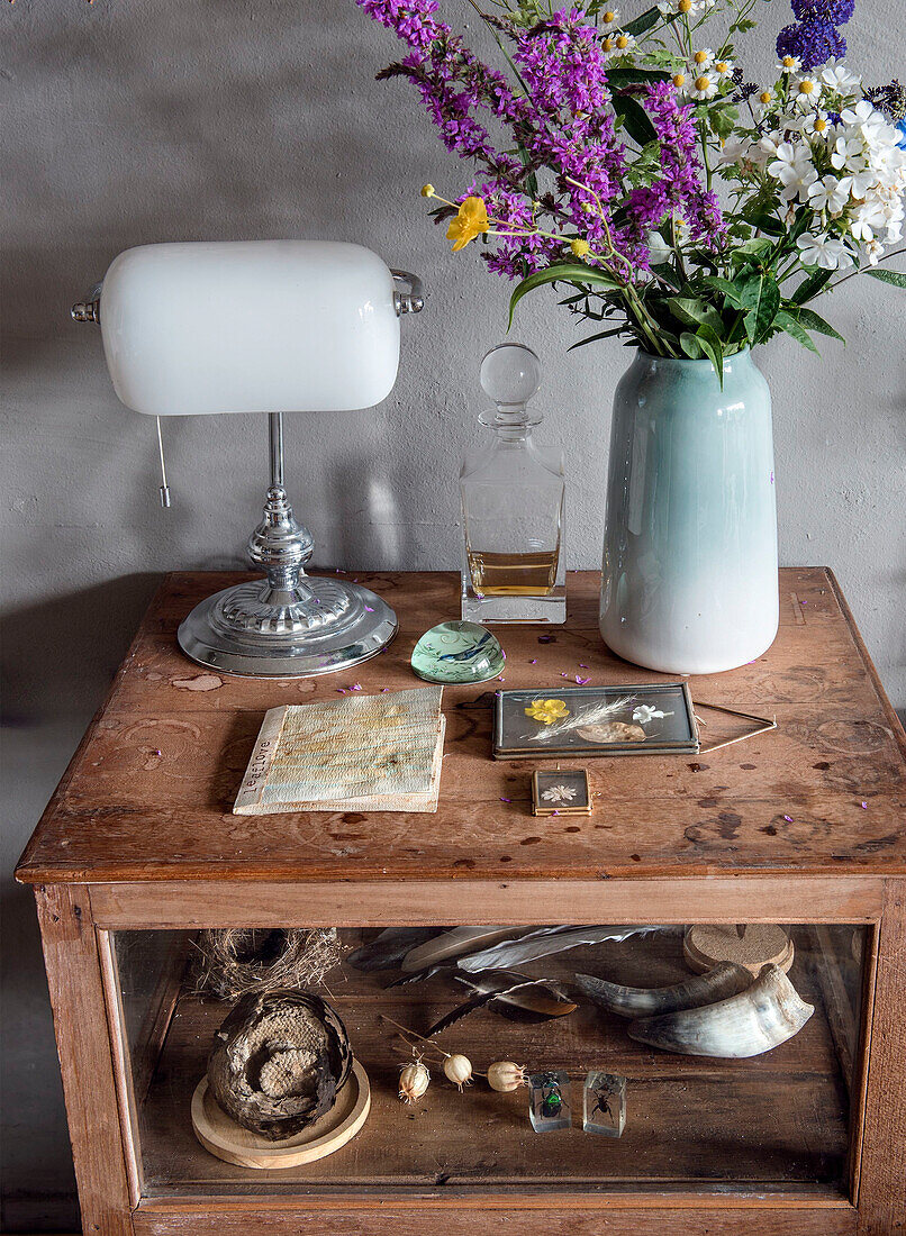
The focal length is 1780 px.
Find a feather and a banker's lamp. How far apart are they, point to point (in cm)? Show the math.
Feather: pixel (547, 944), depth: about 145.2 cm
Banker's lamp: pixel (272, 371), depth: about 149.2 cm
Difference across the image: about 52.7 cm
Depth difference = 149.2 - 145.2 = 4.0 cm
Distance = sqrt(difference across the image^2 + depth difference^2) = sqrt(52.7^2 + 4.0^2) = 52.9 cm
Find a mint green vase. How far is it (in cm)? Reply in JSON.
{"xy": [690, 518], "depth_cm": 149.5}
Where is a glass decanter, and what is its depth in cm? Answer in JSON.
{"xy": [512, 505], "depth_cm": 163.9}
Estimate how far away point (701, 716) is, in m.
1.493
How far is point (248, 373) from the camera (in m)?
1.490
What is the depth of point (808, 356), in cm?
170.4
